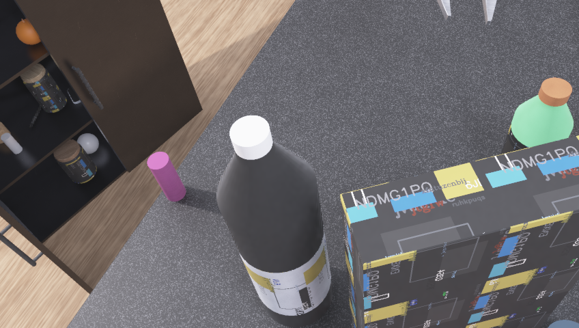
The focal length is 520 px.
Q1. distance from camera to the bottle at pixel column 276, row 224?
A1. approximately 42.0 centimetres

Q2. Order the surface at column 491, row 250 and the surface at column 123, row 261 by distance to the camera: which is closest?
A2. the surface at column 491, row 250

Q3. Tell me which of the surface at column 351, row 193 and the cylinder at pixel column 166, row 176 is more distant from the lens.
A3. the cylinder at pixel column 166, row 176

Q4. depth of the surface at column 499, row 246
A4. approximately 35.3 centimetres

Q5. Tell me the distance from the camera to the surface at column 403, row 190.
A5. approximately 35.9 centimetres

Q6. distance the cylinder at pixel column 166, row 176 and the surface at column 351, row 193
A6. approximately 38.6 centimetres

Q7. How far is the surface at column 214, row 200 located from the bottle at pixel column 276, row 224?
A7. approximately 32.3 centimetres

